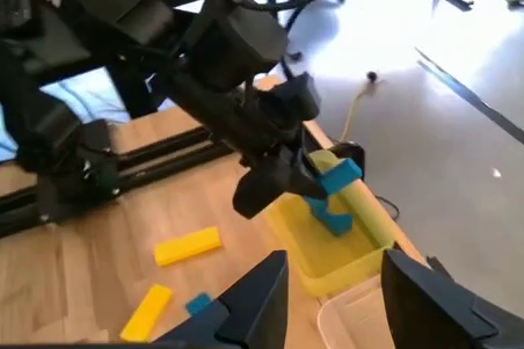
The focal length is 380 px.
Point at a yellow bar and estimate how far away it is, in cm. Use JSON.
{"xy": [182, 247], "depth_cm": 53.3}
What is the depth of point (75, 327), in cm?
47.6
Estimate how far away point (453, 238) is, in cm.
154.8
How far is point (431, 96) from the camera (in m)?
2.172
